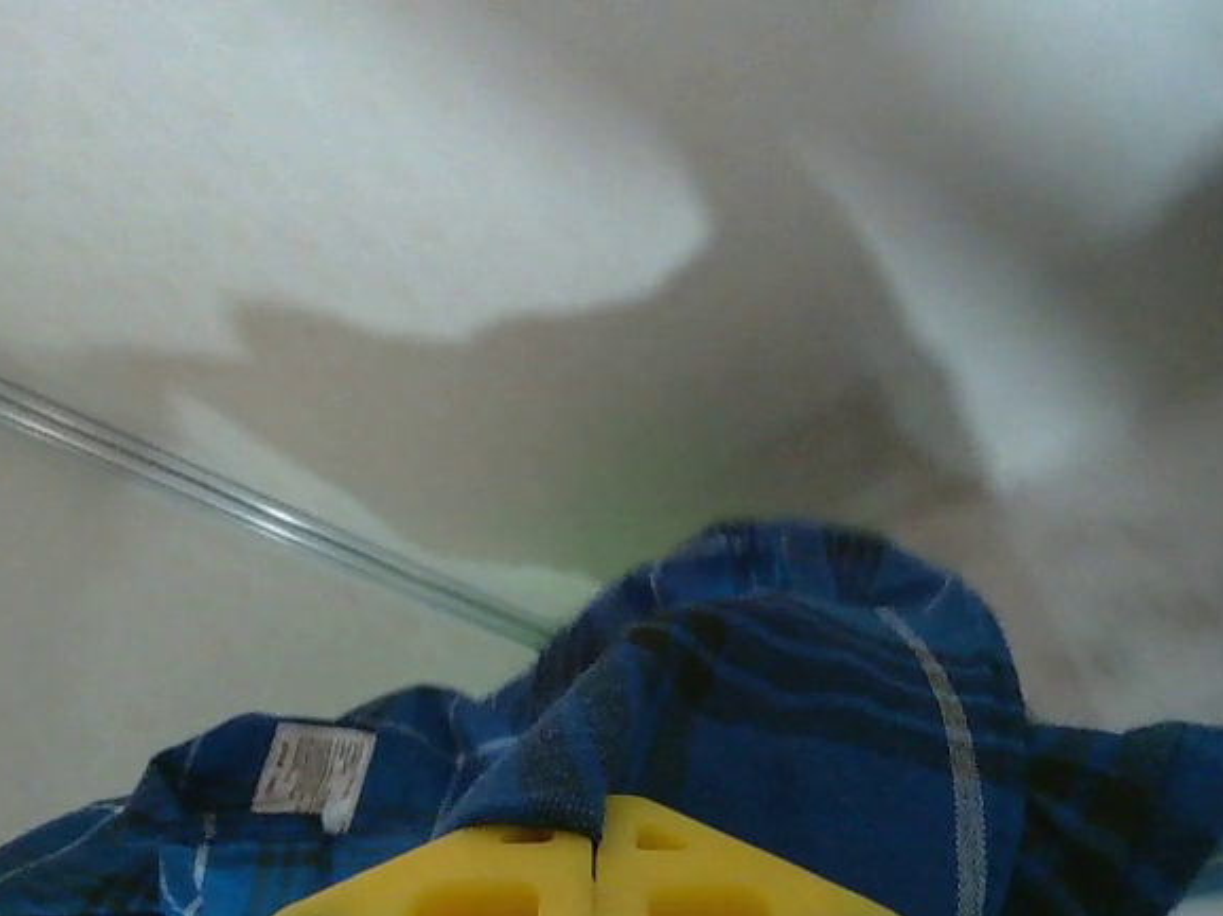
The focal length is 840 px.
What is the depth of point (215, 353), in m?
0.695
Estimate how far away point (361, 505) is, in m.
0.885
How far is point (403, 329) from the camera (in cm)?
62.9
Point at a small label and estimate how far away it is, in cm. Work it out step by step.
Position in the image: (314, 772)
Edge pixels: (267, 759), (361, 785)
Span in the image = sqrt((361 - 267)**2 + (785 - 759)**2) = 98 px
Physical span ~ 4.5 cm
Depth = focal length * physical span / span in the image = 840 * 4.5 / 98 = 38.6 cm
